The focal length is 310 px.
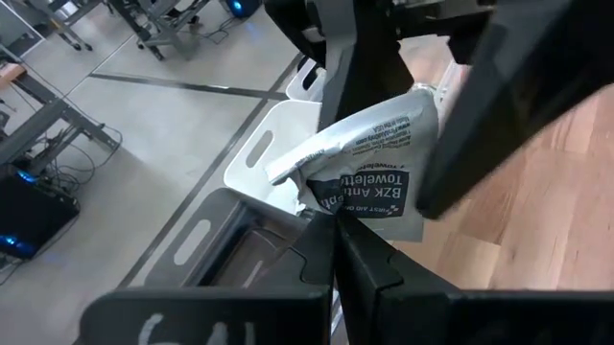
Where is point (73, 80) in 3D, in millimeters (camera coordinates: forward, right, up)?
(3914, -3001, 1197)

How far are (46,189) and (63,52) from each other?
11.923 ft

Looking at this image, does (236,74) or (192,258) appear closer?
(192,258)

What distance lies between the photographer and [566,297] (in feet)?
0.117

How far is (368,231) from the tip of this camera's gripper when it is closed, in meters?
0.023

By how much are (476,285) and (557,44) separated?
9.71 inches

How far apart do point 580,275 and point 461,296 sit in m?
0.291

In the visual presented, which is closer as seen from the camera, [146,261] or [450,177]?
[450,177]

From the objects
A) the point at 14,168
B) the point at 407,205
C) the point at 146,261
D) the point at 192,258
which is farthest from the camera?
the point at 14,168

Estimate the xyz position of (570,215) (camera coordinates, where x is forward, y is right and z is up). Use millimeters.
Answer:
(269, 229, -35)

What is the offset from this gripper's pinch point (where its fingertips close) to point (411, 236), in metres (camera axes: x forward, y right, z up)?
(0.000, 0.026, -0.003)

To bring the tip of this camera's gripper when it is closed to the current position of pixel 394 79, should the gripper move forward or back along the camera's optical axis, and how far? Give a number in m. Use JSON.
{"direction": "forward", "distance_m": 0.025}

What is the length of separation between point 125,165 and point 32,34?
136.84 inches

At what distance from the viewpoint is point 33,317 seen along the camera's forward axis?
1789 mm

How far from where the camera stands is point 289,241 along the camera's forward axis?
0.366 m

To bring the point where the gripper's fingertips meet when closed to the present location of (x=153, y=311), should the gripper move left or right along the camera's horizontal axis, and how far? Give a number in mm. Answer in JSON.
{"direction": "left", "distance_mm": 27}

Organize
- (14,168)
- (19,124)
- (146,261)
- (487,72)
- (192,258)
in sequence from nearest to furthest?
(487,72) < (192,258) < (146,261) < (14,168) < (19,124)

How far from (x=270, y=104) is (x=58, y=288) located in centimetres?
172.5

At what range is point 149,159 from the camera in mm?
2313

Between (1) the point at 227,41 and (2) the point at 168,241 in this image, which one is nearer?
(2) the point at 168,241

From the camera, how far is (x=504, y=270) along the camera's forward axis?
26.5cm

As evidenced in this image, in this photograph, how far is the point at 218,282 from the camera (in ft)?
1.223

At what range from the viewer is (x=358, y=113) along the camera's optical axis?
9.2cm

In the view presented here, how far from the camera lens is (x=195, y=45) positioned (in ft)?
10.886

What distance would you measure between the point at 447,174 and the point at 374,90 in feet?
0.188

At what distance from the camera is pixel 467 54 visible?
14.5 cm

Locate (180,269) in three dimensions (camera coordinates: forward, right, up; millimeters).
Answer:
(341, -141, -105)
